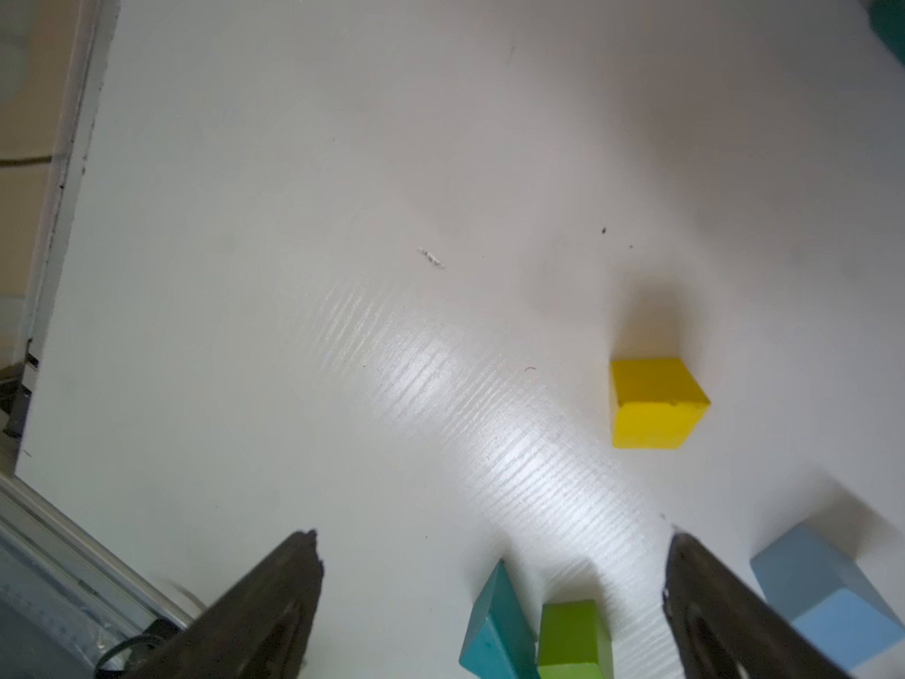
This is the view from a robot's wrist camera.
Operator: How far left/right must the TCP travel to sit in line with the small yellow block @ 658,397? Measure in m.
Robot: That's 0.058m right.
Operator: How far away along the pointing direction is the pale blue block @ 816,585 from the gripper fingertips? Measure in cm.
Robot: Still 2.6cm.
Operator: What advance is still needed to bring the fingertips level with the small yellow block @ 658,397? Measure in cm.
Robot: That'd be 4.9cm.
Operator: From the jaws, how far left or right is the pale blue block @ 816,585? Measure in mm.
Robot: Roughly 122mm right for the pale blue block @ 816,585.
